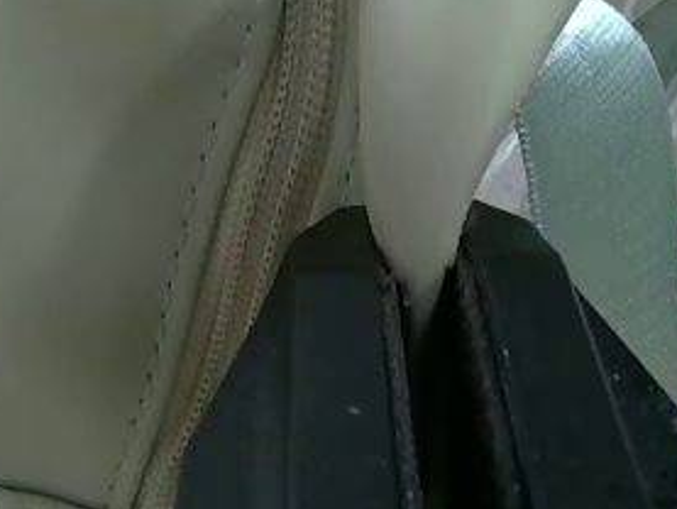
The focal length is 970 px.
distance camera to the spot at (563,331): 70 mm
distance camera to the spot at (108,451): 109 mm
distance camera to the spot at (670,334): 127 mm
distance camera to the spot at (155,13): 95 mm
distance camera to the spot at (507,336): 69 mm
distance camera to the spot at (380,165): 84 mm
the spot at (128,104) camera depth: 100 mm
